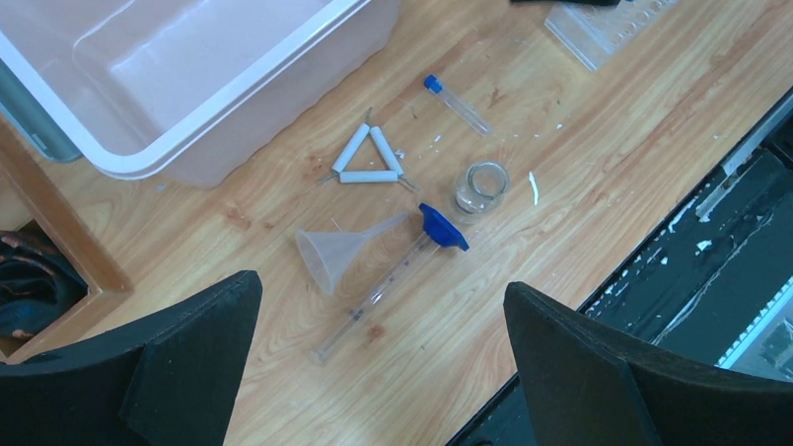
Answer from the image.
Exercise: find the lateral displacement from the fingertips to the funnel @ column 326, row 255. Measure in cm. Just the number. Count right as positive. -5.0
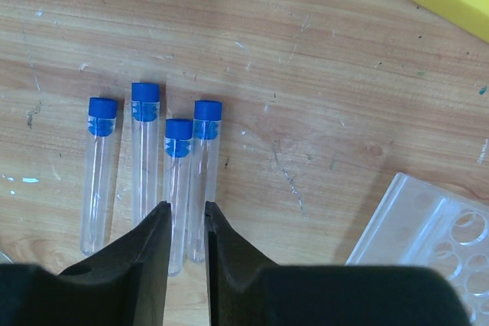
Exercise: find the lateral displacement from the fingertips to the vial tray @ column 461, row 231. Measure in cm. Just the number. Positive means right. 12.3
